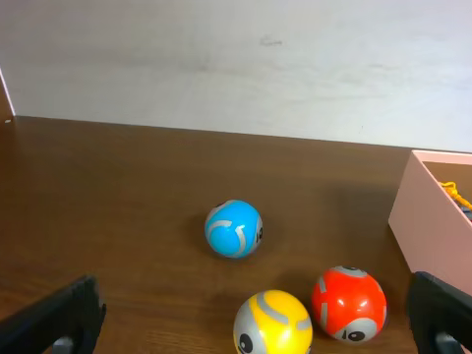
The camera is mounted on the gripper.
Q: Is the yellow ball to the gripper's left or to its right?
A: Right.
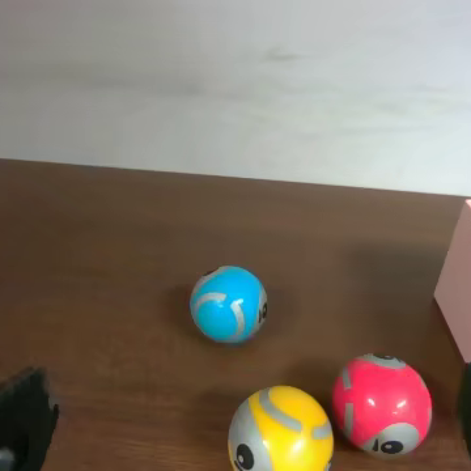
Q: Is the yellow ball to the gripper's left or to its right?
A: Right.
